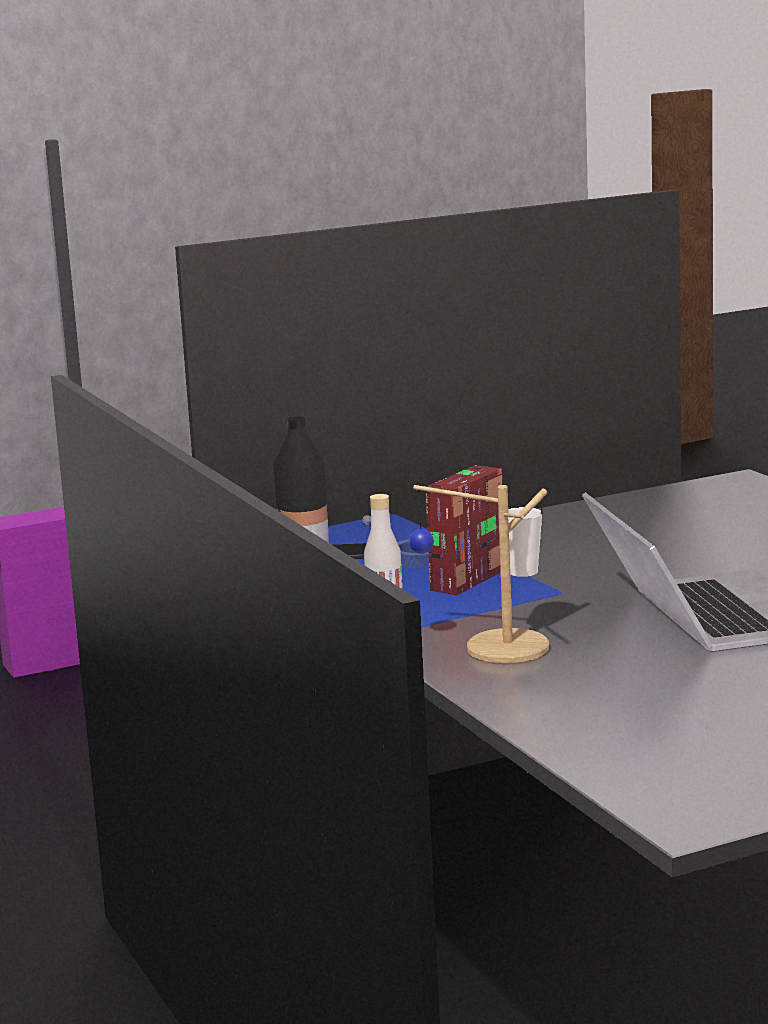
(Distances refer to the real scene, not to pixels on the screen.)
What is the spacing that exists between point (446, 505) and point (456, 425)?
734mm

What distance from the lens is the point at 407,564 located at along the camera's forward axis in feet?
11.378

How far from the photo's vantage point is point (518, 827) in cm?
389.1

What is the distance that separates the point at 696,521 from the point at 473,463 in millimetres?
563

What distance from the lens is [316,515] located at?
130.04 inches

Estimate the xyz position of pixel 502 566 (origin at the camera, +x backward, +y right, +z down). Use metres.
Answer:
(-2.994, 0.186, 0.085)

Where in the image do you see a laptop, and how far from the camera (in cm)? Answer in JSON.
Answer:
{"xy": [711, 597], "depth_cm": 319.1}

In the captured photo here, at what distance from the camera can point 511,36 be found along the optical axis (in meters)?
7.587

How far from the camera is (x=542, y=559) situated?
11.400ft

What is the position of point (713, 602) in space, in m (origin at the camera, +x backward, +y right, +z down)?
(-3.167, 0.547, 0.150)

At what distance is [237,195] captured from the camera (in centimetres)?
643.0

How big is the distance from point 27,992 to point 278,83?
3921mm

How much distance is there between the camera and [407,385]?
3.909 meters

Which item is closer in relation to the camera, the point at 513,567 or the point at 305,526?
the point at 513,567

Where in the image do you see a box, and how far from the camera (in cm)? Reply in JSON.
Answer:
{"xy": [464, 530], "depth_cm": 329.7}

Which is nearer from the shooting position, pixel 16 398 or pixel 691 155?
pixel 16 398

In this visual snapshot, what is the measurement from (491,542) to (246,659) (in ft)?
2.886

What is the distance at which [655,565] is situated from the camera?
296.3 centimetres

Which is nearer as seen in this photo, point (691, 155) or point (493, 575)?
point (493, 575)
